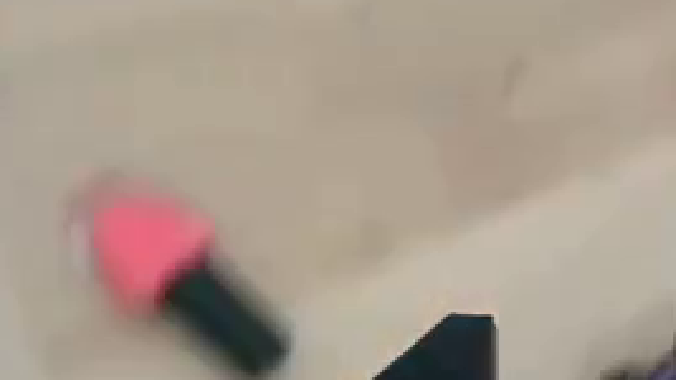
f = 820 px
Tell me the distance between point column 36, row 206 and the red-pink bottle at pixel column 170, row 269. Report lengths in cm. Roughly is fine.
4 centimetres
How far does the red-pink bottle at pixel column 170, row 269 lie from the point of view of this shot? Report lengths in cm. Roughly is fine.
21 centimetres
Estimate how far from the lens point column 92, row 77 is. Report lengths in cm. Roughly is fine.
25 centimetres
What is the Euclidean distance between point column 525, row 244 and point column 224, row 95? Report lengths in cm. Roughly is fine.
10 centimetres
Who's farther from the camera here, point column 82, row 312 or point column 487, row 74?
Point column 487, row 74
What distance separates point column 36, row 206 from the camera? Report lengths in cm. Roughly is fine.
23 centimetres
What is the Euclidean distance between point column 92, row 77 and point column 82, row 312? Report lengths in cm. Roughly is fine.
7 centimetres
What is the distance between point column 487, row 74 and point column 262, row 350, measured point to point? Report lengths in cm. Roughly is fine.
12 centimetres
